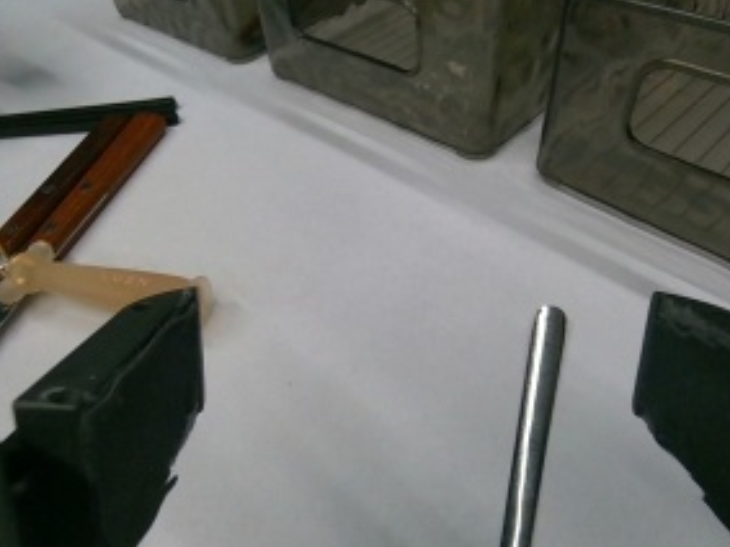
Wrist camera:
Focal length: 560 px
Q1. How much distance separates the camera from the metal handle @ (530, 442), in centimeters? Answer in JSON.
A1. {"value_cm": 15.7}

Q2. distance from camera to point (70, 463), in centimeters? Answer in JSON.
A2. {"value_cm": 6.2}

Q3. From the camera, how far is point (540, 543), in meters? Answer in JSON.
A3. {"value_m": 0.138}

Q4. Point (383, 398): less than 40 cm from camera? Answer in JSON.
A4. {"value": true}

